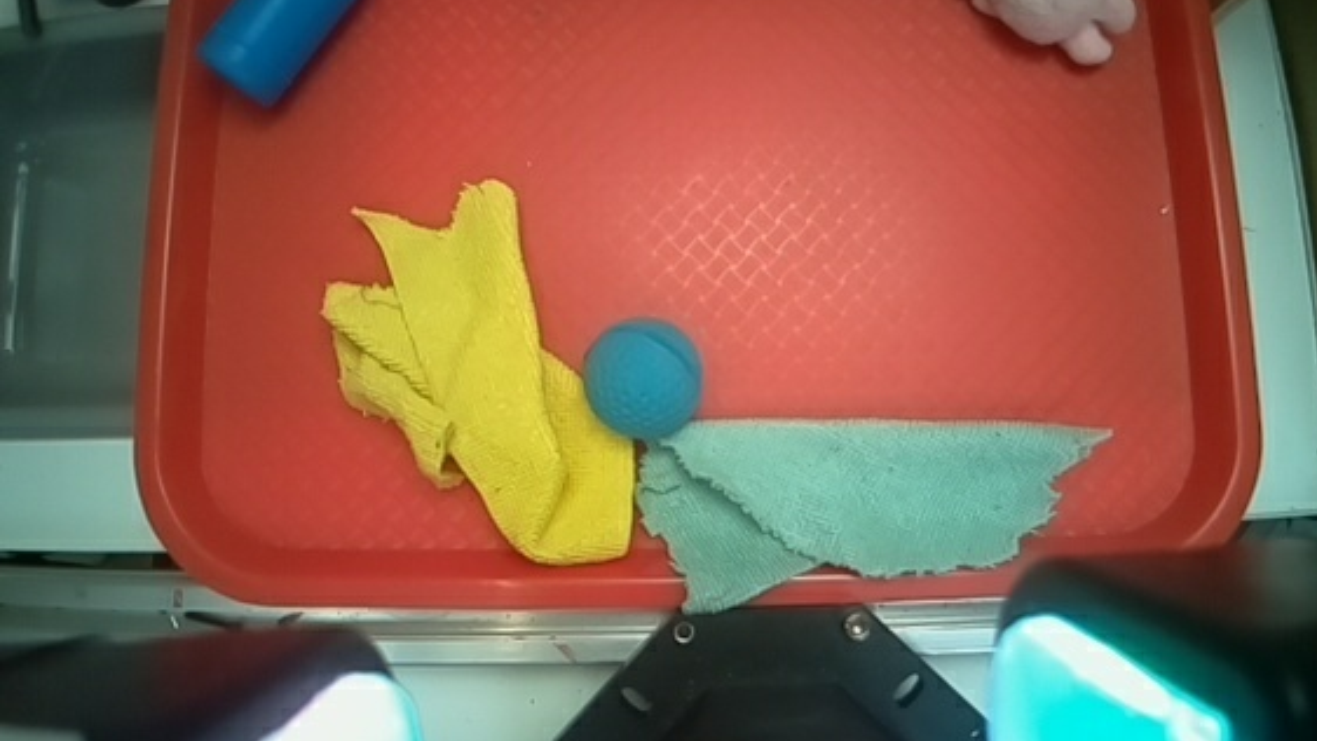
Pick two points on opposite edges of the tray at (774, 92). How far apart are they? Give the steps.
Real size ≈ 41.5 cm
Edge pixels: (151, 213), (1236, 213)
Apparent size = 1236 − 151 = 1085 px
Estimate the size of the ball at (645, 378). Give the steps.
Real size ≈ 4.2 cm
Edge pixels: (602, 422), (688, 335)
Apparent size = √((688 − 602)² + (422 − 335)²) = 122 px
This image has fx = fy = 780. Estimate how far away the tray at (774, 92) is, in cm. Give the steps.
Depth = focal length × real size / apparent size = 780 × 41.5 / 1085 = 29.8 cm
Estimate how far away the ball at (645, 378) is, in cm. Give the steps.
Depth = focal length × real size / apparent size = 780 × 4.2 / 122 = 26.9 cm
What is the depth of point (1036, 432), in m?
0.285
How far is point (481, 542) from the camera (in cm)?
28.1
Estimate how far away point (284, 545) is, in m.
0.282
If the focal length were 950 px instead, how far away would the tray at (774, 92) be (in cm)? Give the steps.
Depth = focal length × real size / apparent size = 950 × 41.5 / 1085 = 36.3 cm
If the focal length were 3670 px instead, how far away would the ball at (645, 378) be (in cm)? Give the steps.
Depth = focal length × real size / apparent size = 3670 × 4.2 / 122 = 126.3 cm
